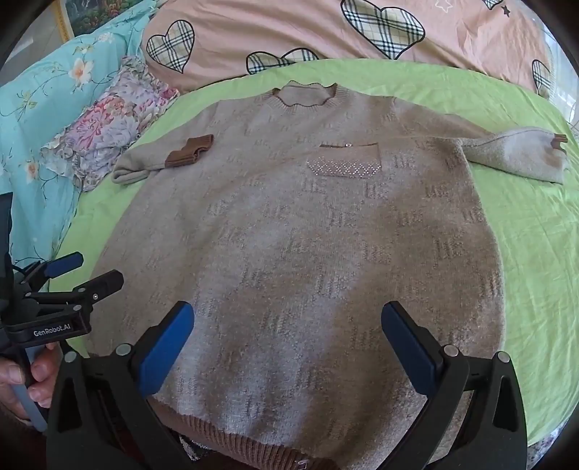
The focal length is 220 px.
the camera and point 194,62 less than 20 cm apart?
Nope
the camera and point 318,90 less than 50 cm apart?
Yep
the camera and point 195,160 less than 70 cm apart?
Yep
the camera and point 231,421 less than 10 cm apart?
Nope
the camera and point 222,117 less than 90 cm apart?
Yep
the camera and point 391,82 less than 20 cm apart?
Nope
